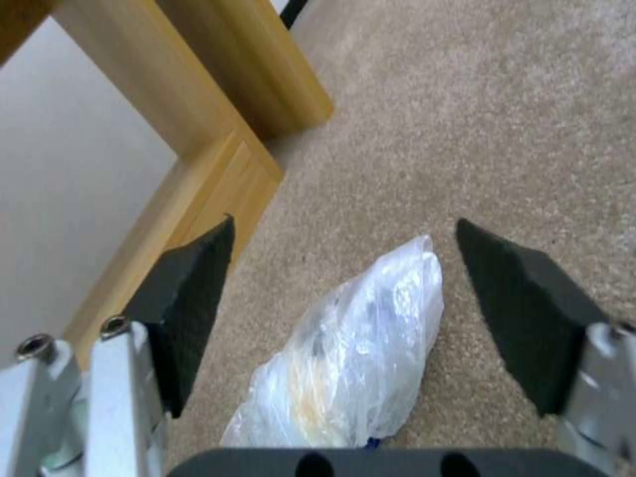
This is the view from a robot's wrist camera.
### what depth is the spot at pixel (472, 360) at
169 mm

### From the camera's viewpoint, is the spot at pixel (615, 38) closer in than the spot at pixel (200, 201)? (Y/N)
Y

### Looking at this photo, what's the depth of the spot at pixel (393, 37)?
448 mm

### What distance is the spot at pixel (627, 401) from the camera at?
67 mm

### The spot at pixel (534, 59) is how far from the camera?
241 mm

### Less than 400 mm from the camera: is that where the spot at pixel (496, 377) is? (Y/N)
Y

